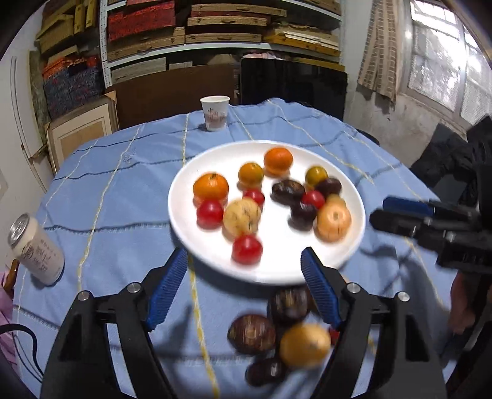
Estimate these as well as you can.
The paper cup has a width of six centimetres.
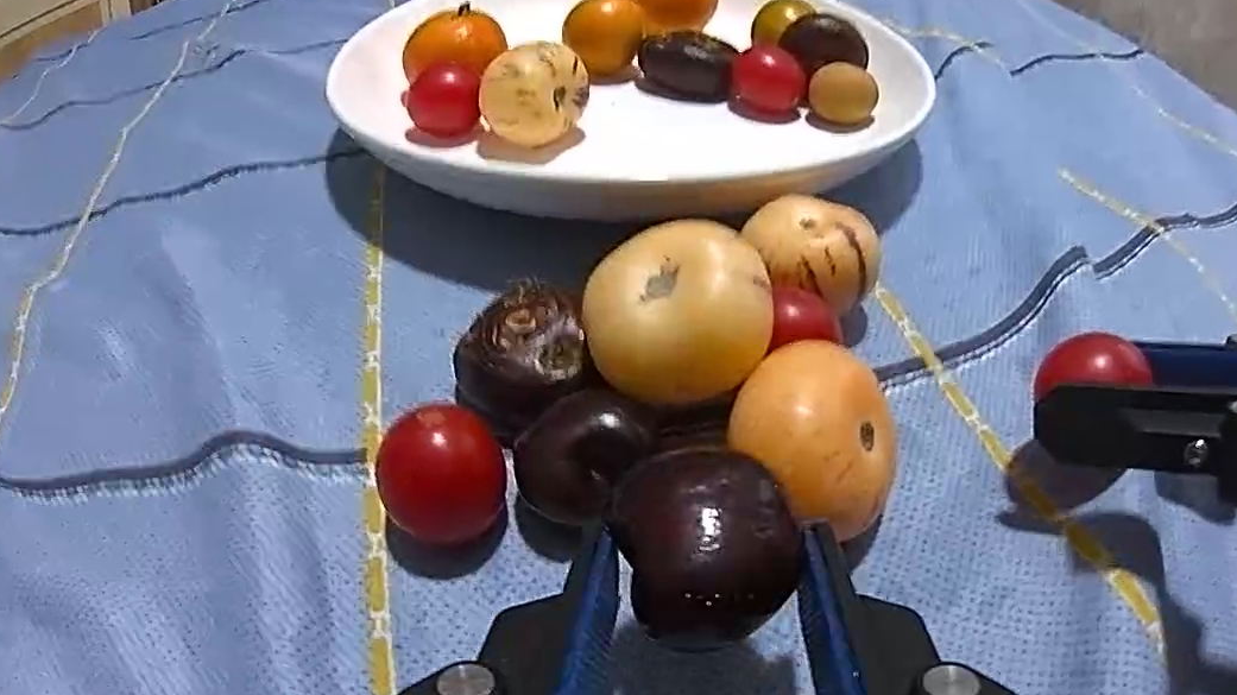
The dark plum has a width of three centimetres.
